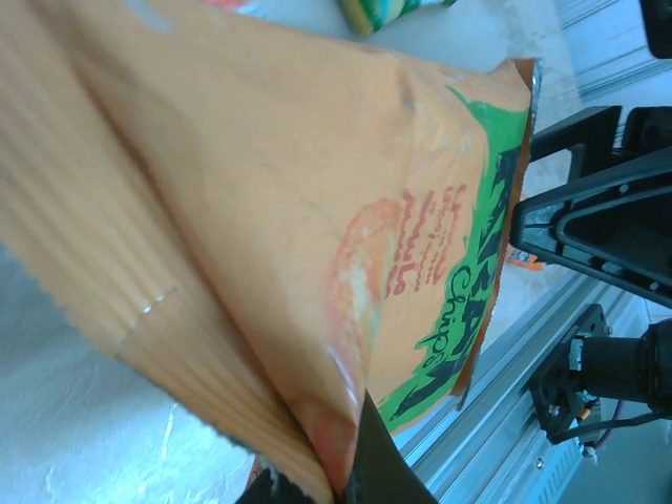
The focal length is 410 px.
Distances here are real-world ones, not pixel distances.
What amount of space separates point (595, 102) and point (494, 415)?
53.3cm

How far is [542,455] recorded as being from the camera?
382 mm

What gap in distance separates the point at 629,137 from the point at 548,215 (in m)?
0.109

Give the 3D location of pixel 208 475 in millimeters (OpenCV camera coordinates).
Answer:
(-57, 105, 188)

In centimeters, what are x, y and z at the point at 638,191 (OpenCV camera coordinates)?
(9.4, -1.8, 12.3)

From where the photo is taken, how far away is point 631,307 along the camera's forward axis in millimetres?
611

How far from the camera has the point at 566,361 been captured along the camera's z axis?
1.380 feet

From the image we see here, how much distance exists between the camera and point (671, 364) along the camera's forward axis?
1.189 feet

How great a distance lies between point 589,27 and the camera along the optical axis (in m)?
0.601

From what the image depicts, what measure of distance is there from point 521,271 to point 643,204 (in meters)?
0.284

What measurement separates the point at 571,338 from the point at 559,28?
1.389 ft

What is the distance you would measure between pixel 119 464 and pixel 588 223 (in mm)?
201

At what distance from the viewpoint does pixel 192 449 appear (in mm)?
185

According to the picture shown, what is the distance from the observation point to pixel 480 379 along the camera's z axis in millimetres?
340

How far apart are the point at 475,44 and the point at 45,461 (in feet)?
1.482

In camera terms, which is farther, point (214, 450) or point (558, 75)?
point (558, 75)

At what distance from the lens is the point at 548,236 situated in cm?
13.2

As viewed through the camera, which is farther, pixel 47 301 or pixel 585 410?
pixel 585 410

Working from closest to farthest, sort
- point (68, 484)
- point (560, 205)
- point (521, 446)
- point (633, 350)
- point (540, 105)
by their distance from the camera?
point (560, 205), point (68, 484), point (521, 446), point (633, 350), point (540, 105)

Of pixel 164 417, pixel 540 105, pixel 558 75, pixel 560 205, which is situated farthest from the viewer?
pixel 558 75

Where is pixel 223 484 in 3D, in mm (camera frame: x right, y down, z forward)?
(-51, 111, 192)

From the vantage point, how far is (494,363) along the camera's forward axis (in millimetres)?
355

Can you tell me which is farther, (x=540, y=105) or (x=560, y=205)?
(x=540, y=105)
